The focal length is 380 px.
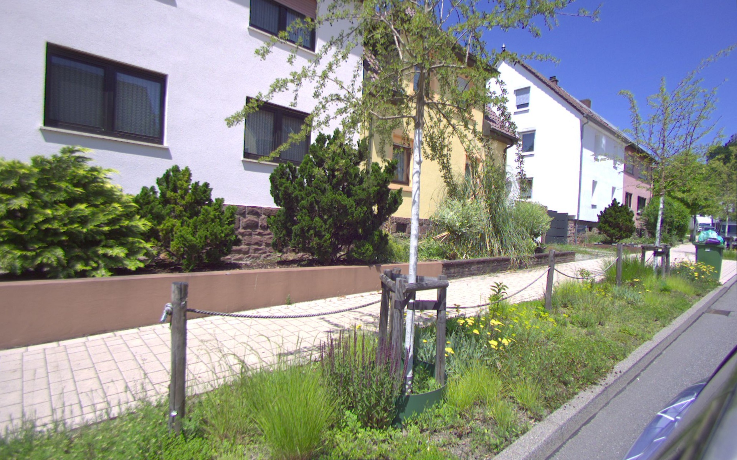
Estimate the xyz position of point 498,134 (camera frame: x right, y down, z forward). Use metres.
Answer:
(1.20, -0.78, 3.38)

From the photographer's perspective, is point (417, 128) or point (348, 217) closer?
point (417, 128)

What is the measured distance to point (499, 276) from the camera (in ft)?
30.2

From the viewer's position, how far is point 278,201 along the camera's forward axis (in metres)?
7.17

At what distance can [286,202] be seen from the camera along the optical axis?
21.6 feet

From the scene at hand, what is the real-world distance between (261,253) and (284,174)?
2320 mm

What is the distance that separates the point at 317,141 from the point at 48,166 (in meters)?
4.00

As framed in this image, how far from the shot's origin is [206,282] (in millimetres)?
4944

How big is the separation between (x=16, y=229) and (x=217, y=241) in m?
2.26

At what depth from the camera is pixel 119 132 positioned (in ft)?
22.5

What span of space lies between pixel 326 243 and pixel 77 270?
367 centimetres

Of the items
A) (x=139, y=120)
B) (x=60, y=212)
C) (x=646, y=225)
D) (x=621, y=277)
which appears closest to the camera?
(x=60, y=212)

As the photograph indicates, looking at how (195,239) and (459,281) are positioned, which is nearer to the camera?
(195,239)

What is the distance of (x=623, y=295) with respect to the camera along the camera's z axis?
708 centimetres

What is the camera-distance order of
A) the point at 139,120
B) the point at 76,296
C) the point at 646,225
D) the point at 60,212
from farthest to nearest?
1. the point at 646,225
2. the point at 139,120
3. the point at 60,212
4. the point at 76,296

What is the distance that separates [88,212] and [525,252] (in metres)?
10.3

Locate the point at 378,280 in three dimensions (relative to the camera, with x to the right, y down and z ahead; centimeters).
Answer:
(28, 97, 705)

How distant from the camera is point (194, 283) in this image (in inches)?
191

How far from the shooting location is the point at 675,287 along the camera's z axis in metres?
7.88

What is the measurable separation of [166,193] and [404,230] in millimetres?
7558

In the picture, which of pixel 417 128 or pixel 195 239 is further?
pixel 195 239

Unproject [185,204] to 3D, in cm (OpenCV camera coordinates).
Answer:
(-268, -31, 574)

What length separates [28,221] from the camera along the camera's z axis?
4.16 m
